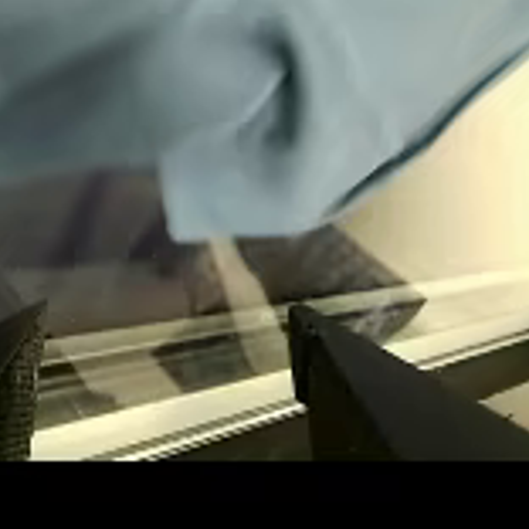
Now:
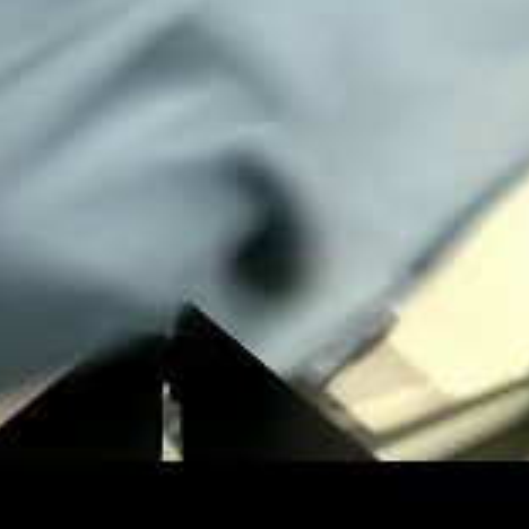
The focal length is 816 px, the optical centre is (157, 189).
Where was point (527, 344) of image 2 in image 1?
out of view
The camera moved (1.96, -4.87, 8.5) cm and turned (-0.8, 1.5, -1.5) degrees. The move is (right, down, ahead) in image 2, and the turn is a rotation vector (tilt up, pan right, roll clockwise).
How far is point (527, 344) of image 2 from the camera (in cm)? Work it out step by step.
In image 1: out of view, so can't triangulate
Estimated depth ≈ 52.8 cm
